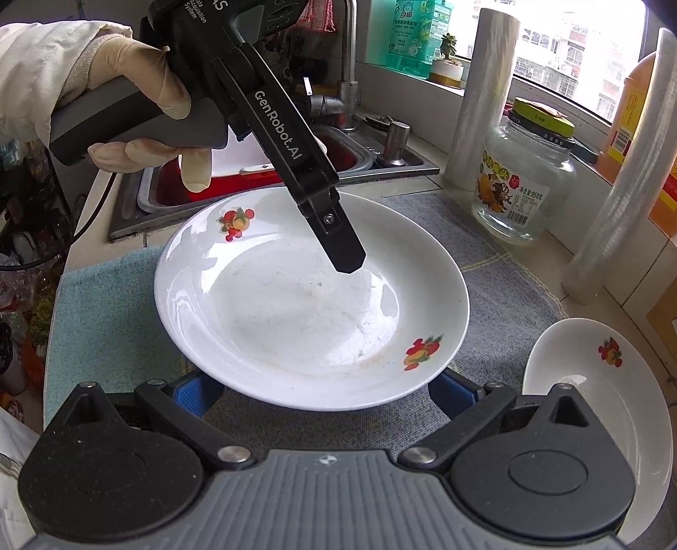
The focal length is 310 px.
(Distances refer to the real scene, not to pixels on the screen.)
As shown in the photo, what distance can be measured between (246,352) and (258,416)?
0.146 ft

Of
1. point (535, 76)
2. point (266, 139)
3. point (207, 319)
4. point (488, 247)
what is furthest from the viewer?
point (535, 76)

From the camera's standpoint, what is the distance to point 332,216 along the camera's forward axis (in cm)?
14.7

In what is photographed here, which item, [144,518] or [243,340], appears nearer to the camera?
[144,518]

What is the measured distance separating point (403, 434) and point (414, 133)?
0.53 meters

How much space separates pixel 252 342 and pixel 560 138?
1.057 feet

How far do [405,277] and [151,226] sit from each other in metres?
0.26

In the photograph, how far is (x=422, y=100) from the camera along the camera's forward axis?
1.550ft

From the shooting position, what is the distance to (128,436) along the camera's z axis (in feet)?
0.18

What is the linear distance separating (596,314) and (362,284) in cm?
27.1

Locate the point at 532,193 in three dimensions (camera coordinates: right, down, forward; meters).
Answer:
(0.205, -0.095, 0.255)

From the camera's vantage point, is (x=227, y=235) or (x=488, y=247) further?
(x=488, y=247)

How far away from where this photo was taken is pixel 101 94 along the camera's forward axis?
121 millimetres

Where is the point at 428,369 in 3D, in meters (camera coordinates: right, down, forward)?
(0.041, 0.032, 0.121)

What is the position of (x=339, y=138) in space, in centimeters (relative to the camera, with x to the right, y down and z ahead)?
(2.0, -25.3, 48.4)

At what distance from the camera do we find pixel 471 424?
0.07 metres

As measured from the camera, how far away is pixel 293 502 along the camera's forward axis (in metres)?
0.04

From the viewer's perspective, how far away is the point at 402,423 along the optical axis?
0.17m

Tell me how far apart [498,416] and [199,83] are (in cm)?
19.5

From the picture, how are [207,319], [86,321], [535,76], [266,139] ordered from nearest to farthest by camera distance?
[266,139] → [207,319] → [86,321] → [535,76]

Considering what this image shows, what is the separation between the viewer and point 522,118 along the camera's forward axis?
9.22 inches

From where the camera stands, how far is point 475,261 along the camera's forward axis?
0.28 m

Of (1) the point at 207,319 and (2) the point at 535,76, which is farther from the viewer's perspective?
(2) the point at 535,76
